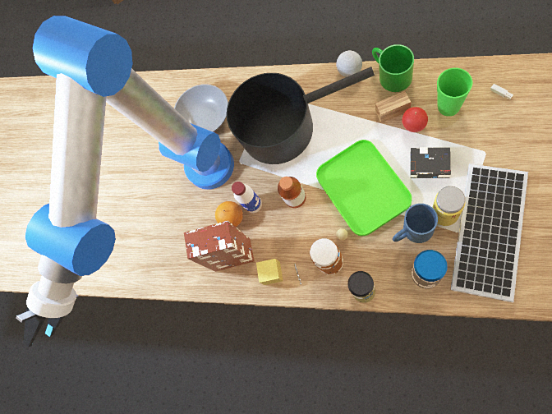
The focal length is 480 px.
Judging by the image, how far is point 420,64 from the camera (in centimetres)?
122.1

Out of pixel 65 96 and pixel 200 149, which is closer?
pixel 65 96

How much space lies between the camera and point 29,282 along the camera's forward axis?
129.2cm

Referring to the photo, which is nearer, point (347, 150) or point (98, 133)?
point (98, 133)

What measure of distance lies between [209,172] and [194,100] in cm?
23.9

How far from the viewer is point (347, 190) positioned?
116.4cm

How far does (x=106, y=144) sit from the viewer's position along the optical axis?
136.4cm

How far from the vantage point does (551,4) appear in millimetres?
1872

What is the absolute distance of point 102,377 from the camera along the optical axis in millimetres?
1848

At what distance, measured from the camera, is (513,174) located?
1072mm

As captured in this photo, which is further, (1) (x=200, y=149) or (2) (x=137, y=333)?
(2) (x=137, y=333)

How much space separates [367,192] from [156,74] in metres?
0.71

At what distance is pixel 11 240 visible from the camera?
134.3cm

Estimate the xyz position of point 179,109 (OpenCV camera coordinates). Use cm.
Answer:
(-26.0, -26.3, 130.6)

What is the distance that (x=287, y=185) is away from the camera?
3.560ft

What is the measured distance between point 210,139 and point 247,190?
145 mm

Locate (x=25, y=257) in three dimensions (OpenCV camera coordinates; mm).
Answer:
(-673, 136, 1317)

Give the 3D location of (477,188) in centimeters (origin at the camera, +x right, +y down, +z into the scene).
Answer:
(46.5, -4.3, 108.2)

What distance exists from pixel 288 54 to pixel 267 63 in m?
0.10

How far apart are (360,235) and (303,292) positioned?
0.19 m

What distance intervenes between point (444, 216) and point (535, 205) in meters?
0.23

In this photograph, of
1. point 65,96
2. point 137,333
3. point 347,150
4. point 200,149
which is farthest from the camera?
point 137,333

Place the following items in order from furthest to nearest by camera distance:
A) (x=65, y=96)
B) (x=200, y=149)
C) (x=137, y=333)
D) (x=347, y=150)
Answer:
(x=137, y=333) > (x=347, y=150) > (x=200, y=149) > (x=65, y=96)
